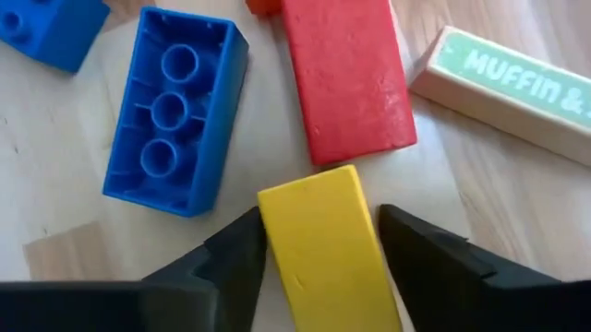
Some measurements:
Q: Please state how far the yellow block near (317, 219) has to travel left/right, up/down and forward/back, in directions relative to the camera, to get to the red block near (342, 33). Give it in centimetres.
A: 0.7 right, 5.0 up, 0.0 forward
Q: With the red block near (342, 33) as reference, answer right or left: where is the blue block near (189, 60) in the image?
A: left
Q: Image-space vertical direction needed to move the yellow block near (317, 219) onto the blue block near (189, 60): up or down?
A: up
